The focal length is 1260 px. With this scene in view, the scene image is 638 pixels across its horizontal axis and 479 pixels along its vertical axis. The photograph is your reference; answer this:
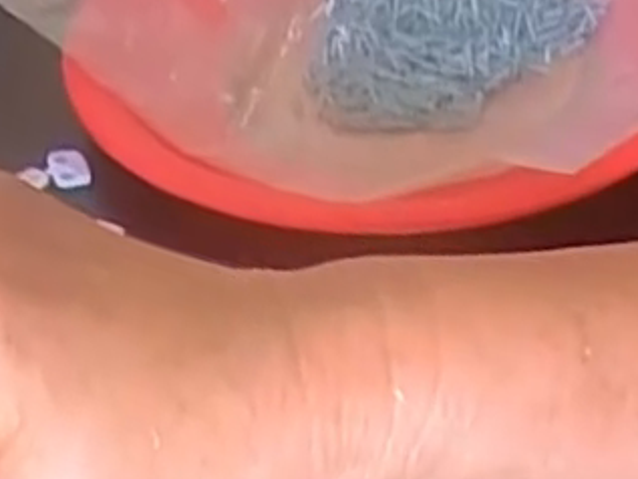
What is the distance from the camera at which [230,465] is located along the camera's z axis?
0.226 m

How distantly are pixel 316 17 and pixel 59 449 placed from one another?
306 mm

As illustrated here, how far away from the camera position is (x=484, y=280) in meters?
0.264

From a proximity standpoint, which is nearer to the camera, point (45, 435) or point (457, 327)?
point (45, 435)

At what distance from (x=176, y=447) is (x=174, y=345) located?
1.8 cm

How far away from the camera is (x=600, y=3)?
0.476 meters

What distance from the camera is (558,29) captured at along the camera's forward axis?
0.472 metres

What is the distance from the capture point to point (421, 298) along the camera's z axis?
0.836 ft

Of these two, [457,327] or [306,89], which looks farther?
[306,89]

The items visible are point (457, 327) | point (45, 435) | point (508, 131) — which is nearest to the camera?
point (45, 435)

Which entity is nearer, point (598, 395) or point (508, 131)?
point (598, 395)

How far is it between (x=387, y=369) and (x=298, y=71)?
24.3 centimetres

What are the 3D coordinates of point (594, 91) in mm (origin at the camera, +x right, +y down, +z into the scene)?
(99, -53, 447)

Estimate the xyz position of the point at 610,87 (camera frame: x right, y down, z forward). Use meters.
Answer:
(0.104, -0.054, 0.445)

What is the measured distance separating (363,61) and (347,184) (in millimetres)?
64

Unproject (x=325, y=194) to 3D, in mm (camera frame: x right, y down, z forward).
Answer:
(2, -15, 416)

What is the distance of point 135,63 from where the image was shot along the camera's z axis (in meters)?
0.452

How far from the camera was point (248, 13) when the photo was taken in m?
0.475

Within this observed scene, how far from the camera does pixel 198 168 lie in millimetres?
423

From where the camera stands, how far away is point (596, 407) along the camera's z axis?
0.847ft

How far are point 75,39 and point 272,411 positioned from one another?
0.817ft

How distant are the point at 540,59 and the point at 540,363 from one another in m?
0.229

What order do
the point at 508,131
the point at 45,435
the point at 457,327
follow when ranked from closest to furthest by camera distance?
the point at 45,435 → the point at 457,327 → the point at 508,131
